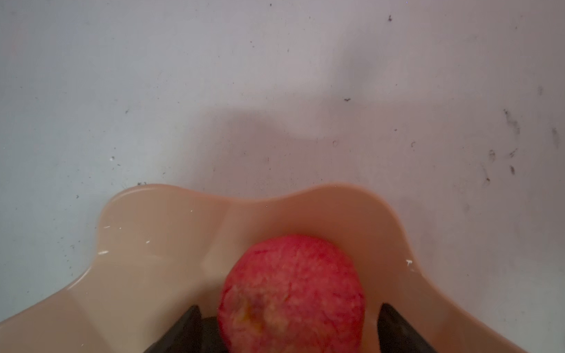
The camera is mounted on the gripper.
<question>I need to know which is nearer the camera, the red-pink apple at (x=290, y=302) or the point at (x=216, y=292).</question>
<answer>The red-pink apple at (x=290, y=302) is nearer the lens.</answer>
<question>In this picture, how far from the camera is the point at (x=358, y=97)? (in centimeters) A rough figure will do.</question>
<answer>I'd say 16 centimeters.</answer>
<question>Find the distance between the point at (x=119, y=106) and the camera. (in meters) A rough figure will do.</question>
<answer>Looks like 0.18 meters.</answer>
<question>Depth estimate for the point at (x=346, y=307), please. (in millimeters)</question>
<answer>Depth: 79 millimeters.</answer>
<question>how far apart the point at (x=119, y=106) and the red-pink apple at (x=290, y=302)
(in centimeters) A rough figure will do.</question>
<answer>Somewhere around 19 centimeters.</answer>
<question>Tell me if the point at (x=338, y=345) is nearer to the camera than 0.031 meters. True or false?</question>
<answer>False.</answer>
